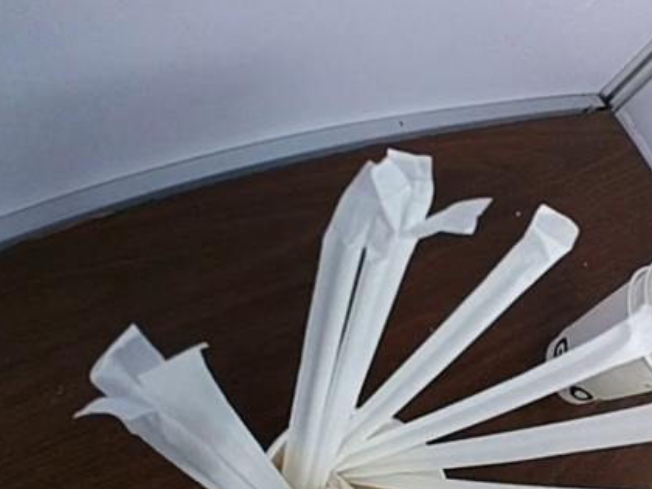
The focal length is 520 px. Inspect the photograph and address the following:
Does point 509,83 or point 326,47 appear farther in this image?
point 509,83

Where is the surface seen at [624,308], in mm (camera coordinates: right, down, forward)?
(189, 37, 293)

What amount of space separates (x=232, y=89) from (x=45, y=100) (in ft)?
0.425

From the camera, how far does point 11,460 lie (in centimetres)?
25.7

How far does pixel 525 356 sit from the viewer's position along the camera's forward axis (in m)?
0.381

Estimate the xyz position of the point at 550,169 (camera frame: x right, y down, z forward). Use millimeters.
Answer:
(225, -80, 494)

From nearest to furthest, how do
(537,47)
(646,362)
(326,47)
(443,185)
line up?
(646,362)
(326,47)
(443,185)
(537,47)

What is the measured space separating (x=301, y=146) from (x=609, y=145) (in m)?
0.376

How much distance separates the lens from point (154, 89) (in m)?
0.321

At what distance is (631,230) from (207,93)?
1.436 ft

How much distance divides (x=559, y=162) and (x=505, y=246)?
0.149 metres

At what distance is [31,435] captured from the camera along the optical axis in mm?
268

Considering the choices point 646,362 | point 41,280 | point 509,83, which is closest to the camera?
point 646,362

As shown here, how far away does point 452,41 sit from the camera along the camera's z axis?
41.5cm

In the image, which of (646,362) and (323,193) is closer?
(646,362)

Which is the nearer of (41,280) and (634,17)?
(41,280)

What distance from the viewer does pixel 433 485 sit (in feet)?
0.663

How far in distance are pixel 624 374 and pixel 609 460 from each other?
11.1 cm

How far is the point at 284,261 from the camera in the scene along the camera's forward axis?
1.202 feet

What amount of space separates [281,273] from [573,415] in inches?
10.04

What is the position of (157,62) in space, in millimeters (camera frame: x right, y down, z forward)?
(-105, -113, 303)

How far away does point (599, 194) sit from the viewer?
0.502 metres

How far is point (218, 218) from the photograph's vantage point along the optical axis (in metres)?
0.369
